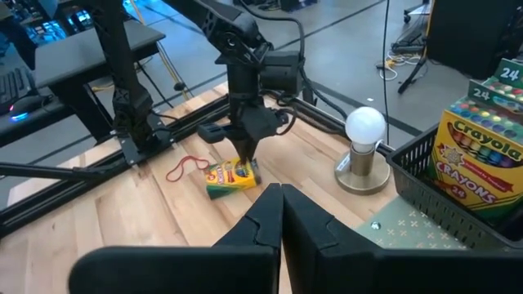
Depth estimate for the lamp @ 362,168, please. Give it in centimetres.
approximately 46.3 centimetres
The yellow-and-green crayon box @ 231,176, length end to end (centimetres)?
approximately 10.7 centimetres
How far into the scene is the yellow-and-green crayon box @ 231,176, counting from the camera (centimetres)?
approximately 53.3 centimetres
